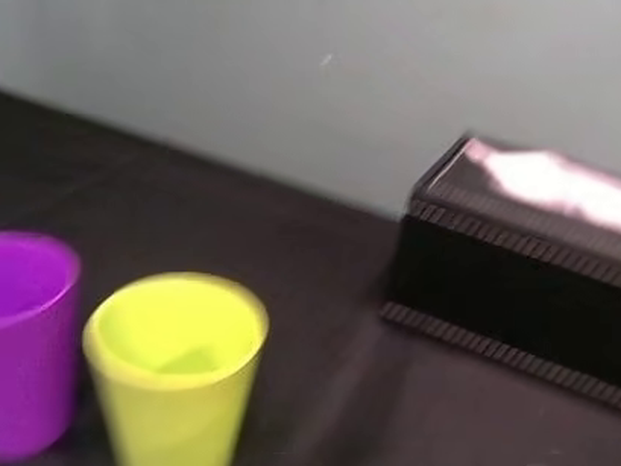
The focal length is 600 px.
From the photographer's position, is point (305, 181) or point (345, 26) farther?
point (305, 181)

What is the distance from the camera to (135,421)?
0.219m

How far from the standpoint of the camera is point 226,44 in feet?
2.712

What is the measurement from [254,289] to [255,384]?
90mm

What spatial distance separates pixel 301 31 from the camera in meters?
0.771

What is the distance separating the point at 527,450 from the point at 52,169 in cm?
42.0

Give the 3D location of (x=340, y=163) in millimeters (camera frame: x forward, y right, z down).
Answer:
(820, 42, -93)

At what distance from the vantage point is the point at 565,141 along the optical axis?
67.7 cm

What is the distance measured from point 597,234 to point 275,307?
198 millimetres

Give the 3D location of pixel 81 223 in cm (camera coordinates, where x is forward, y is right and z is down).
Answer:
(44.4, -16.3, -0.5)

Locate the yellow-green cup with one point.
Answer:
[176,377]

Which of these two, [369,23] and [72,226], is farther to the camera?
[369,23]

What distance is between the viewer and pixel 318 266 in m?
0.435

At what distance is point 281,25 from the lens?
2.560 feet

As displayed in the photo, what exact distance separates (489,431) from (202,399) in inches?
6.83

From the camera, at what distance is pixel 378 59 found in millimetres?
741

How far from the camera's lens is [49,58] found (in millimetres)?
971

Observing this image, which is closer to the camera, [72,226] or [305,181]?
[72,226]
